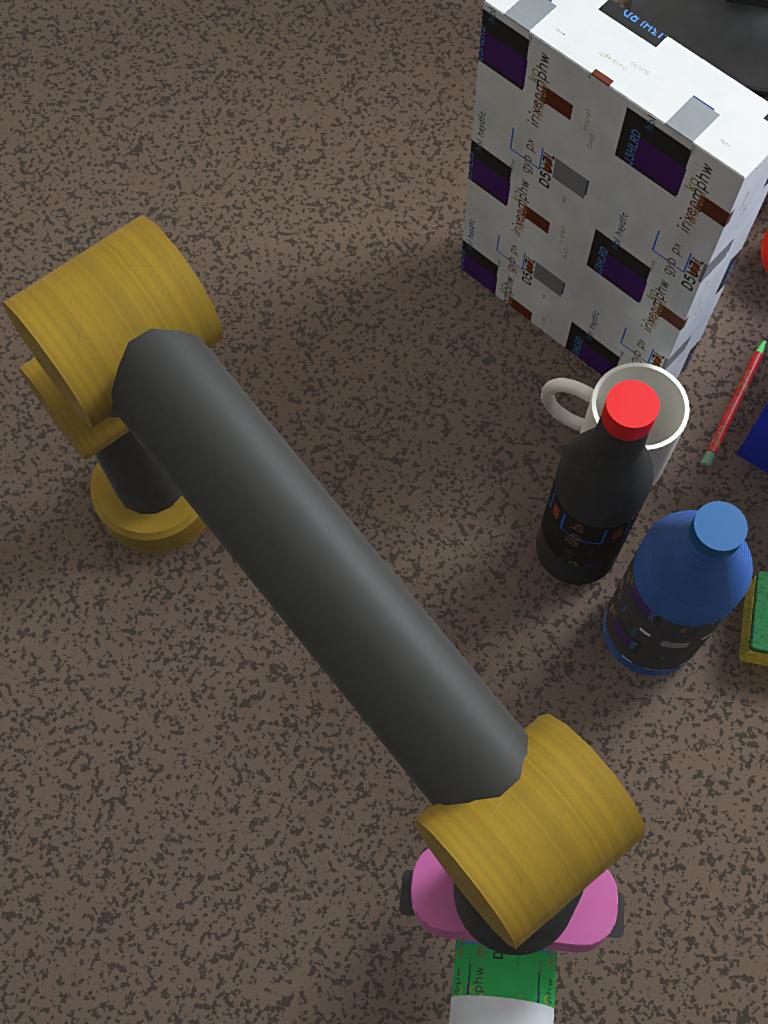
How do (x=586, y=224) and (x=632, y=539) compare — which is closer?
(x=586, y=224)

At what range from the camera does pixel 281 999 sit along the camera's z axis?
0.787 m

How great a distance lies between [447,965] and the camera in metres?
0.794

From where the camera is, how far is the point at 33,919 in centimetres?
80.7

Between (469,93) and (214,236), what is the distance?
25.8 centimetres

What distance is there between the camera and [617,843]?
507mm

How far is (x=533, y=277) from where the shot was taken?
91.9cm

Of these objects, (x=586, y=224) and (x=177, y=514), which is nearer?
(x=586, y=224)

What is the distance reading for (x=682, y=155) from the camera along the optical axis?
700 millimetres

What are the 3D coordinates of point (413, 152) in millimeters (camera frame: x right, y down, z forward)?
(25, -304, 1035)

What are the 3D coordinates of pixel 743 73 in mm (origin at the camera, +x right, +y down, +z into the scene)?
(309, -377, 1050)

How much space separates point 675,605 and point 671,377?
0.199 m

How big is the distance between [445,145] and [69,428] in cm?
48.2

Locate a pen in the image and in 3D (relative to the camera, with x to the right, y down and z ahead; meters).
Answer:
(733,406), at (0.267, -0.081, 0.934)

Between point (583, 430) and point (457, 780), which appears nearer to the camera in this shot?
point (457, 780)

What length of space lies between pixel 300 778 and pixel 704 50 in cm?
70.8

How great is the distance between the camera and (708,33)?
3.501 ft

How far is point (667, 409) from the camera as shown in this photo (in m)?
0.889
